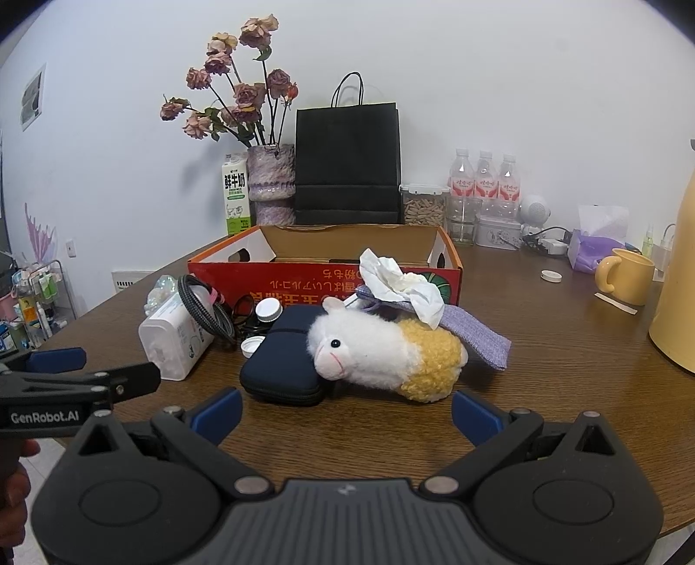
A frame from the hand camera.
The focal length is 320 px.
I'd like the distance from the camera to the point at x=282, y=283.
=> The camera is 35.8 centimeters from the point at x=282, y=283.
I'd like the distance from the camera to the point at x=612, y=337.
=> The camera is 31.8 centimeters from the point at x=612, y=337.
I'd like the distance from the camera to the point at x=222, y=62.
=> The camera is 51.2 centimeters from the point at x=222, y=62.
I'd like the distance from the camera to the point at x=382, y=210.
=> The camera is 73.3 centimeters from the point at x=382, y=210.
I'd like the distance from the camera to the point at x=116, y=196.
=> The camera is 101.8 centimeters from the point at x=116, y=196.
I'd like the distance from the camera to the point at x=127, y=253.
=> The camera is 112.3 centimeters from the point at x=127, y=253.
